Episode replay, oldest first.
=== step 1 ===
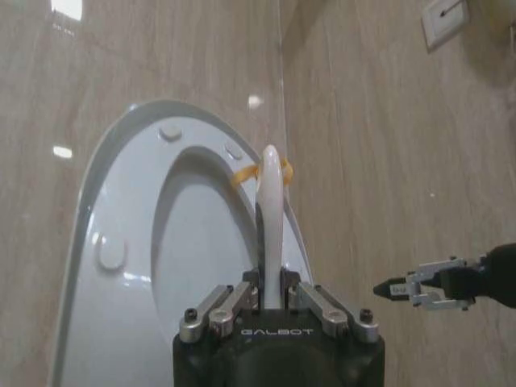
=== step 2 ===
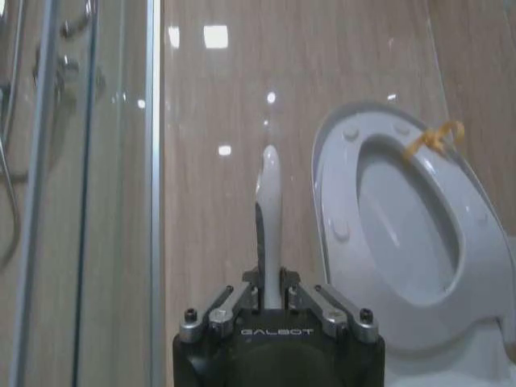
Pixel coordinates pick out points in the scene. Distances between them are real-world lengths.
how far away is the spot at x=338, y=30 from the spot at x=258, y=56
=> 31.7 centimeters
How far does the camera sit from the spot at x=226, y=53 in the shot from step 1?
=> 90.8 centimeters
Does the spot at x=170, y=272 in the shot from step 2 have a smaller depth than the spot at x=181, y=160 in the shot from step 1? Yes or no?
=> no
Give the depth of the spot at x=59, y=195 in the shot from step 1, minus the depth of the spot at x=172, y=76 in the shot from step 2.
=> -28.5 centimeters
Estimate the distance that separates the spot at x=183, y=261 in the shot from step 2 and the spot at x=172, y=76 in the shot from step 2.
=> 46.3 centimeters
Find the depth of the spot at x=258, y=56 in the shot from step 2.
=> 91.8 centimeters
